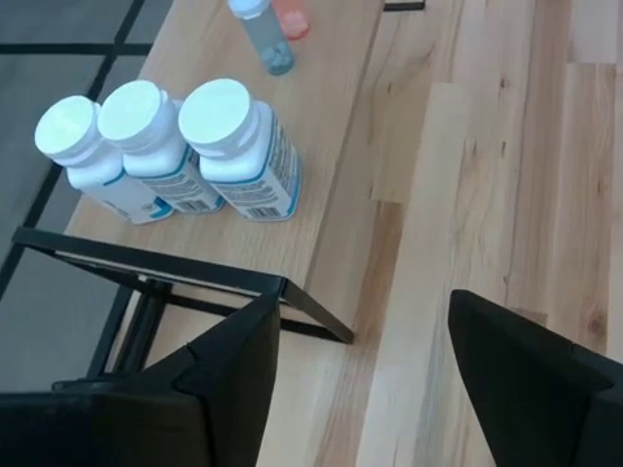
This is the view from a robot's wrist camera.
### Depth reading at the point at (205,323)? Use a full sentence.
By my estimate, the point at (205,323) is 42.5 centimeters from the camera.

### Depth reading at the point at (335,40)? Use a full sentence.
By my estimate, the point at (335,40) is 31.7 centimeters from the camera.

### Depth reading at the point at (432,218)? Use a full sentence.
By my estimate, the point at (432,218) is 39.8 centimeters from the camera.

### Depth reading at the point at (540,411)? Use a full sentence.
By my estimate, the point at (540,411) is 6.6 centimeters from the camera.

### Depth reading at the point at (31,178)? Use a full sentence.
By my estimate, the point at (31,178) is 168.9 centimeters from the camera.

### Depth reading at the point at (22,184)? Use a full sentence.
By my estimate, the point at (22,184) is 168.6 centimeters from the camera.

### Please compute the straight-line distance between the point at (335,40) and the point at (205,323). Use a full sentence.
In the real scene, the point at (335,40) and the point at (205,323) are separated by 28.8 centimeters, point to point.

